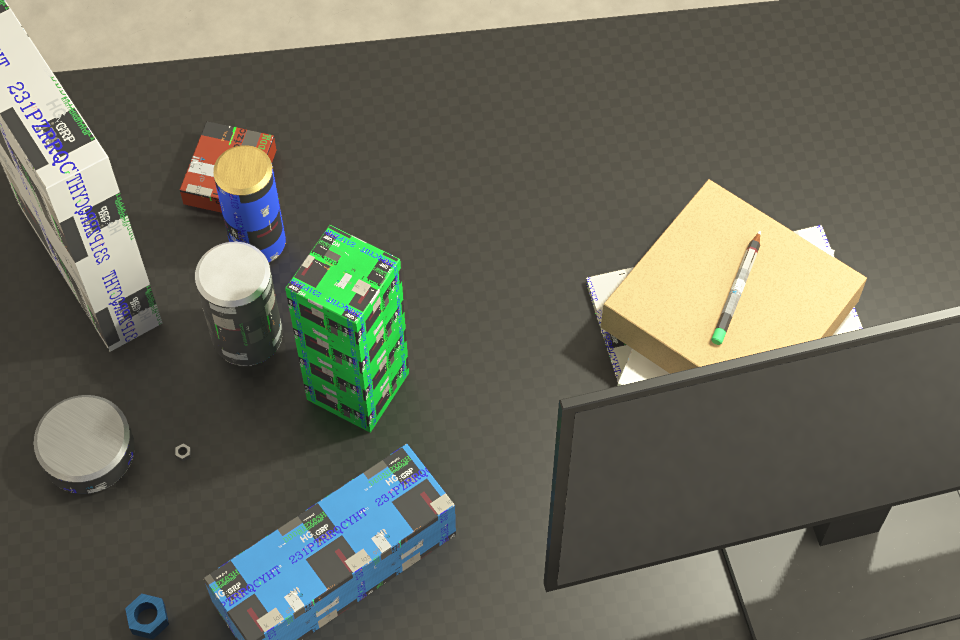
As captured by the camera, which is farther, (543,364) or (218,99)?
(218,99)

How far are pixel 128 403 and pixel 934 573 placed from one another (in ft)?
2.417

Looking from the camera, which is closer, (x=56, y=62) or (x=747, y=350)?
(x=747, y=350)

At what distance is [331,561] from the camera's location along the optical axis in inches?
60.45

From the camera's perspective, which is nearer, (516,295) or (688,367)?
(688,367)

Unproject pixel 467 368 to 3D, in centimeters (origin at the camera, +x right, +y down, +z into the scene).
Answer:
(-1.2, 4.5, 169.9)

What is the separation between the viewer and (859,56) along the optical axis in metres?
1.866

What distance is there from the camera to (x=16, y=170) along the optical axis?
161.0 centimetres

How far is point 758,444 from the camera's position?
1329mm

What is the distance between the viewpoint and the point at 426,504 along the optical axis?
5.116 feet

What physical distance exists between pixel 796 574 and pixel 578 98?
0.538 meters

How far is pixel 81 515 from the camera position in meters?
1.631

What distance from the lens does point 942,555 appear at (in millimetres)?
1602

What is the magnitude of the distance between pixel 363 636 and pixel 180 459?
23.7cm

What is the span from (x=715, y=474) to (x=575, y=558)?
0.485ft

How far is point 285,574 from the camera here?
1530mm

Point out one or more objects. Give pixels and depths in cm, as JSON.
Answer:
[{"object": "can", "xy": [84, 444], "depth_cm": 162.5}]

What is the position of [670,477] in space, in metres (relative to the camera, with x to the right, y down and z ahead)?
(0.139, 0.115, 1.342)
